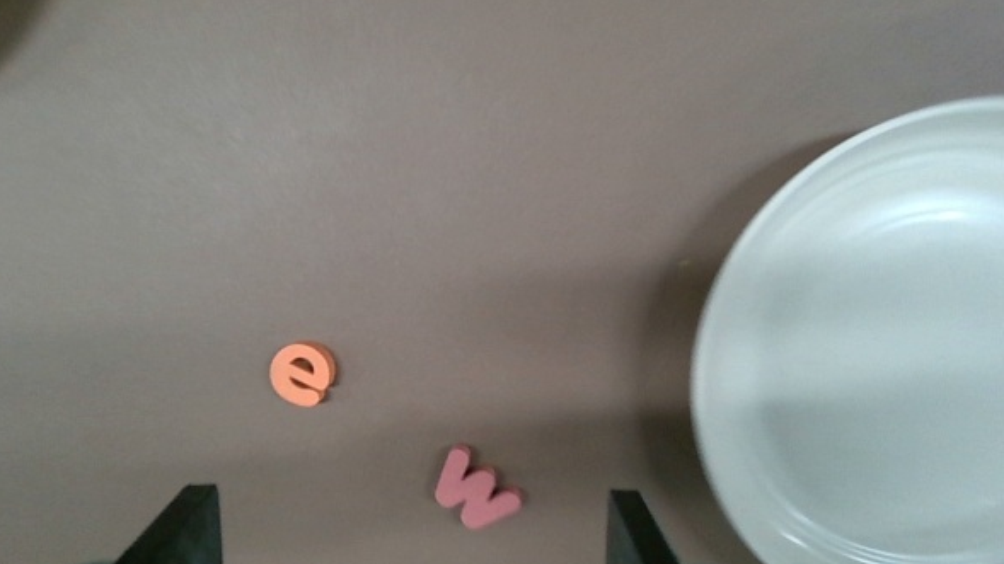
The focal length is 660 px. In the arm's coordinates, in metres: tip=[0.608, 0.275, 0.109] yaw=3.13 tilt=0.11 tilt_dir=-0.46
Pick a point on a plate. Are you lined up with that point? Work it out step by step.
Plate: at (846, 389)
Where the gripper would land: (461, 391)
Gap right in the image: about 0.150 m
Gap up in the image: about 0.005 m
Image right, in the arm's axes = (cos(yaw), sin(yaw)) = (cos(3.13), sin(3.13)) = (-1.000, 0.012)
Image up, in the arm's axes = (-sin(yaw), cos(yaw)) = (-0.012, -1.000)
Move = gap right * image right + gap up * image up = 0.150 * (-1.000, 0.012) + 0.005 * (-0.012, -1.000) = (-0.150, -0.003) m
Target = tip + move = (0.608, 0.275) + (-0.150, -0.003) = (0.458, 0.272) m
Length of the move = sqrt((-0.150)^2 + (-0.003)^2) = 0.150 m
Lined up (within 0.02 m)? 0.150 >= 0.02, so no
